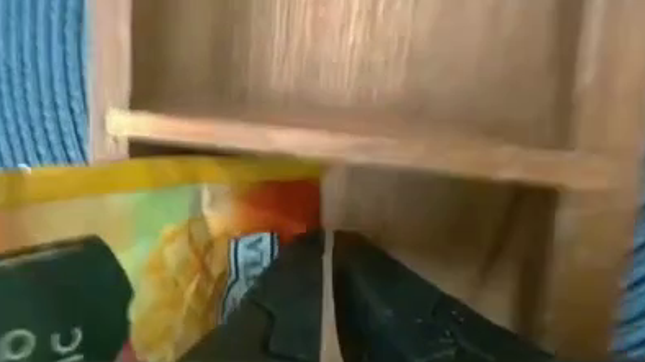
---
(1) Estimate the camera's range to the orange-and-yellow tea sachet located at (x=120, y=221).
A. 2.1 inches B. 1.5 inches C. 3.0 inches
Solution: C
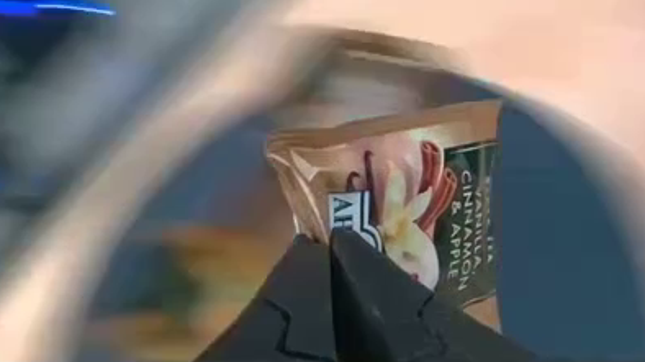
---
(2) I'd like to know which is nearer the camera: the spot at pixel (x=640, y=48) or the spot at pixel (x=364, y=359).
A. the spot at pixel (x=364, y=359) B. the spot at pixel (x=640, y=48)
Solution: A
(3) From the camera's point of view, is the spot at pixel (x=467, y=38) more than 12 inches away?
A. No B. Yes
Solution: B
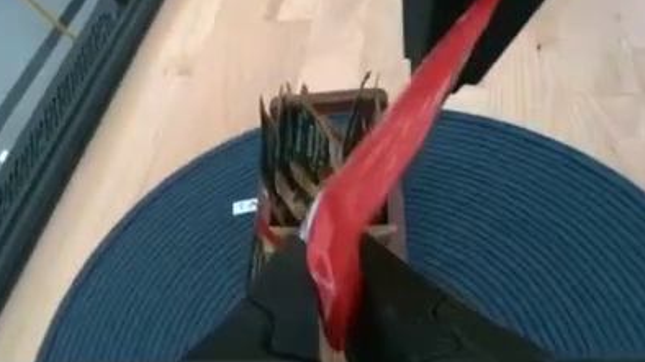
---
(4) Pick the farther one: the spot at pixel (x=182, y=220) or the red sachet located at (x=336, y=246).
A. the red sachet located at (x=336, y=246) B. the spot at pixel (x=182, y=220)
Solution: B
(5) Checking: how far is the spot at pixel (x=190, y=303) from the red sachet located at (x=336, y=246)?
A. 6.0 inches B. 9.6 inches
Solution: B
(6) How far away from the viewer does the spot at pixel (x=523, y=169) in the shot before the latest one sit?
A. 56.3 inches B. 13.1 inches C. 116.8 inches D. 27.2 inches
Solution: B
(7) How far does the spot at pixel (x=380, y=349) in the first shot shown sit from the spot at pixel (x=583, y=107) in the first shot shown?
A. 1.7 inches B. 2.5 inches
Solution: A
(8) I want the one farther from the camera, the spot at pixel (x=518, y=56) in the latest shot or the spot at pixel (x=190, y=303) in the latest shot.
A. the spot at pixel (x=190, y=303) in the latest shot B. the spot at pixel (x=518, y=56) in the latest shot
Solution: B
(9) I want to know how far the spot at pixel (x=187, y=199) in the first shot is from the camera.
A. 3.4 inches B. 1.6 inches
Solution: A
